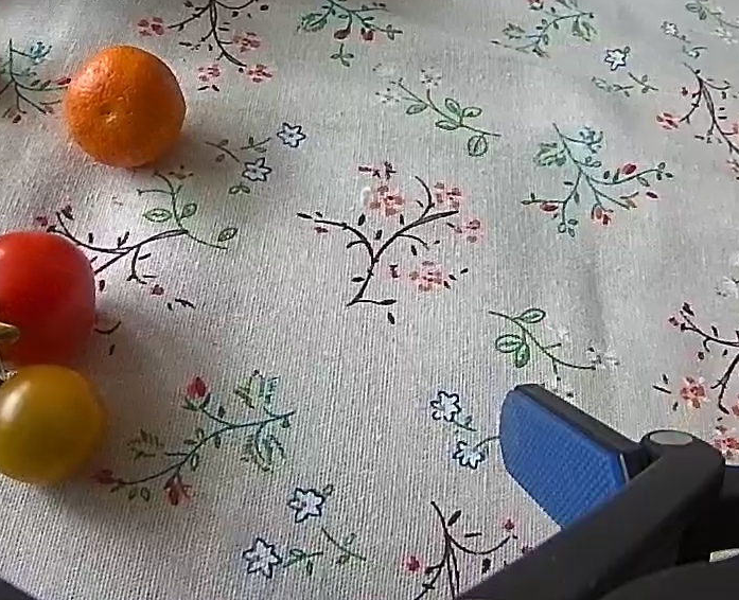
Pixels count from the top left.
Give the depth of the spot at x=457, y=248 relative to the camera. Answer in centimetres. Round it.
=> That's 24cm.
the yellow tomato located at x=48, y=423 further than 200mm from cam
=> no
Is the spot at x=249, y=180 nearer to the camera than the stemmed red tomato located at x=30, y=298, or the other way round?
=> The stemmed red tomato located at x=30, y=298, by the look of it.
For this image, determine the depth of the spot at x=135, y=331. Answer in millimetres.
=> 206mm, roughly.
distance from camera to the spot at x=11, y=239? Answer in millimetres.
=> That's 181mm.
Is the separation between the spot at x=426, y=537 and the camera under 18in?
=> yes
